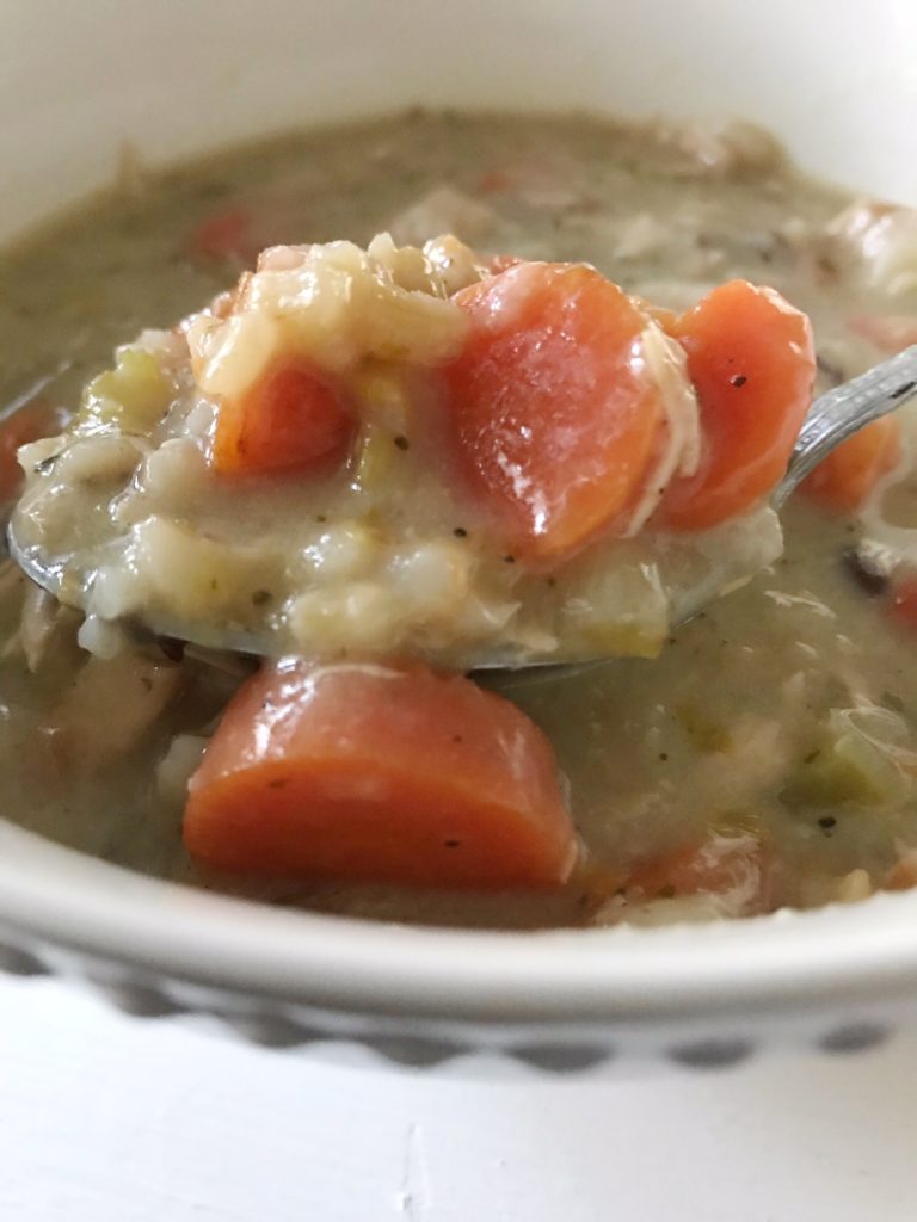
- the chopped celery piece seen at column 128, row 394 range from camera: 15.0 cm
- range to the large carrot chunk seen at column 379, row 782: 13.2 cm
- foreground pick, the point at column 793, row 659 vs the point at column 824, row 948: the point at column 824, row 948
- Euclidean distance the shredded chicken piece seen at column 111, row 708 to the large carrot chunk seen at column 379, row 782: 2.6 cm
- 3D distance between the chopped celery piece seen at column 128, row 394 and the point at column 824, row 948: 6.8 cm
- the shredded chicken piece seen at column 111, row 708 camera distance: 14.8 cm
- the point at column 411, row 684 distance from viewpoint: 13.4 cm
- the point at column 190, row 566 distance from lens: 13.7 cm
